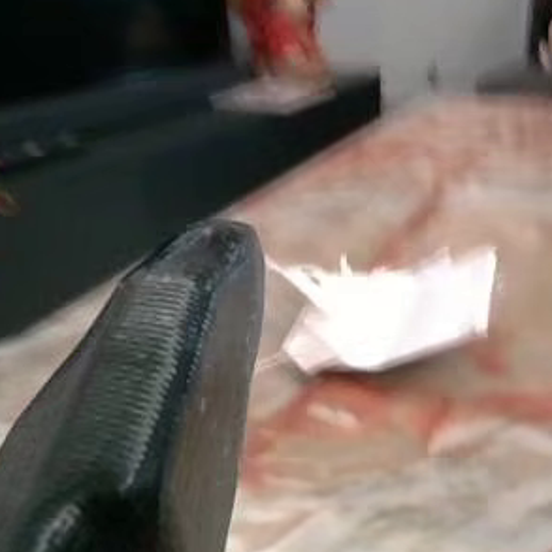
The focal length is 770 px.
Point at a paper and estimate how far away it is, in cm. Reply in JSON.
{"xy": [387, 306], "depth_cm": 40.5}
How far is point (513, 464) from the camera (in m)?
0.300
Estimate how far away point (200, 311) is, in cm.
7.1
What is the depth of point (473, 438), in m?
0.317
